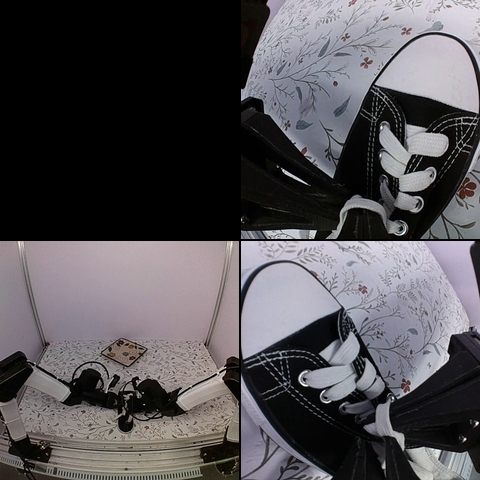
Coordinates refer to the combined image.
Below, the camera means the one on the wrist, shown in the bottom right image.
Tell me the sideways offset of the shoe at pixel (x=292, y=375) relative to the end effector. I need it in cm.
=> Left: 4.3 cm.
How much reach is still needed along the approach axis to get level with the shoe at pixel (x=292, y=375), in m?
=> 0.006 m.
